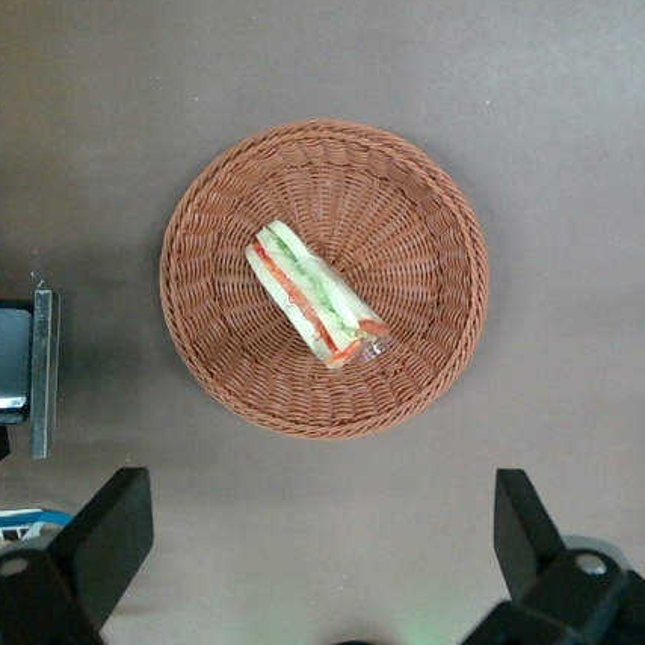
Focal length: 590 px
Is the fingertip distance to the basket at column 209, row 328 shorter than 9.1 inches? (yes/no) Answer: no
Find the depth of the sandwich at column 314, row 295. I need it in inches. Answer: approximately 19.0 inches
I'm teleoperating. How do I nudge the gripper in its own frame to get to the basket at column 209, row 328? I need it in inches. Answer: left by 5.5 inches, down by 1.9 inches, forward by 15.4 inches
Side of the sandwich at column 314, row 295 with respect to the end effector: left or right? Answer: left
